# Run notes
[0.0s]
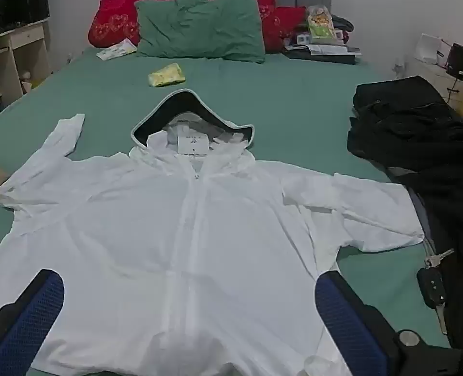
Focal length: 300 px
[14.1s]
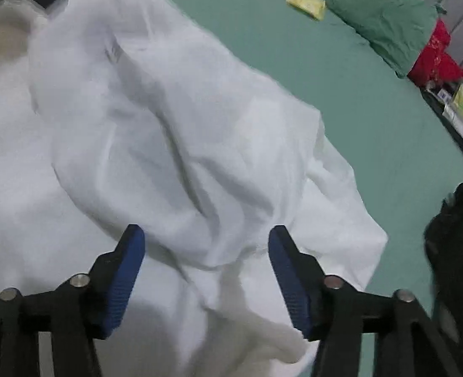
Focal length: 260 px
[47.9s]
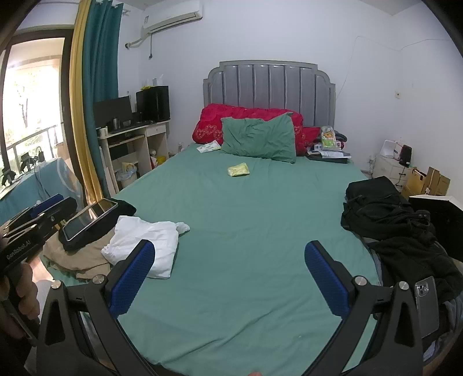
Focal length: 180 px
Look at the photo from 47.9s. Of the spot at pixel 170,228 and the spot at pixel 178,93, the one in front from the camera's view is the spot at pixel 170,228.
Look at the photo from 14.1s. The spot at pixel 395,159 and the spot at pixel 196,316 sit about 36 cm from each other.
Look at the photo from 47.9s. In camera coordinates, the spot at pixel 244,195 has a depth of 81 cm.
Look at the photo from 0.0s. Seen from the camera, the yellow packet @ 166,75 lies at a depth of 92 cm.
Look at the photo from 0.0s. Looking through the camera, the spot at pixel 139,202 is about 46 cm away.
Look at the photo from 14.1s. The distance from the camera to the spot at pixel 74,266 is 11 cm.
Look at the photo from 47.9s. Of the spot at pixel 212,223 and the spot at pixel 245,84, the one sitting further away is the spot at pixel 245,84.
